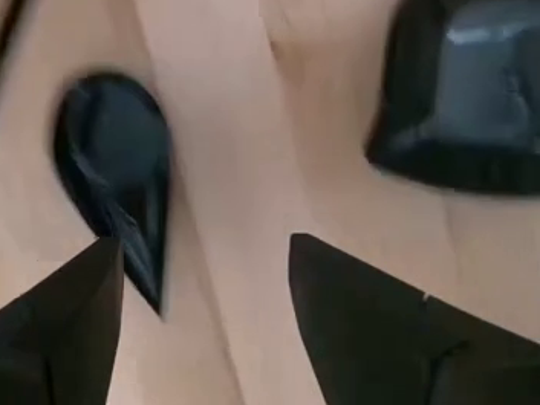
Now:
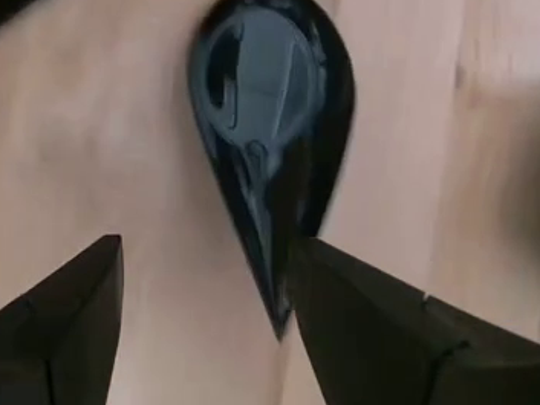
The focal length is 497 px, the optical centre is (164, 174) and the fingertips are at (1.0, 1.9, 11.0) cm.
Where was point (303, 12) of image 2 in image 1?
[114, 83]
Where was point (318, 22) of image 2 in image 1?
[128, 85]
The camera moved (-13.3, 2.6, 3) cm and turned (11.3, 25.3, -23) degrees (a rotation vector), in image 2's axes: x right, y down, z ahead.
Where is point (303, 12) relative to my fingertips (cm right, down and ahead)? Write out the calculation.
In image 1: (114, 83)
Lens distortion: small
With the camera's turn undone = (114, 83) rotated by (-11.3, -25.3, 23) degrees = (-98, 114)
Parallax in x = -98 - 303 = -401 px
Pixels from centre = -98 - 164 = -262 px
Depth = (focal length * move right - pixels from centre * move ahead) / parallax = (497 * (-13.3) - (-262) * 3) / (-401) = (-6610.1 - (-786)) / (-401) = -5824.1 / (-401) = 14.5 cm
Right of the camera = (x - centre x) * depth / focal length = (303 - 164) * 14.5 / 497 = 4.1 cm
Down from the camera = (y - centre y) * depth / focal length = (12 - 174) * 14.5 / 497 = -4.7 cm
From the fingertips = (right, down, depth) - fingertips = (4.1, -4.7, 14.5) - (1.0, 1.9, 11.0) = (3.1, -6.6, 3.5) cm
Between the fingers? no
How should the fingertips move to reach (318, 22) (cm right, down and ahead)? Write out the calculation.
In image 1: (128, 85)
Lens distortion: small
With the camera's turn undone = (128, 85) rotated by (-11.3, -25.3, 23) degrees = (-83, 123)
Parallax in x = -83 - 318 = -401 px
Pixels from centre = -83 - 164 = -247 px
Depth = (focal length * move right - pixels from centre * move ahead) / parallax = (497 * (-13.3) - (-247) * 3) / (-401) = (-6610.1 - (-741)) / (-401) = -5869.1 / (-401) = 14.6 cm
Right of the camera = (x - centre x) * depth / focal length = (318 - 164) * 14.6 / 497 = 4.5 cm
Down from the camera = (y - centre y) * depth / focal length = (22 - 174) * 14.6 / 497 = -4.5 cm
From the fingertips = (right, down, depth) - fingertips = (4.5, -4.5, 14.6) - (1.0, 1.9, 11.0) = (3.5, -6.4, 3.6) cm
Between the fingers? no
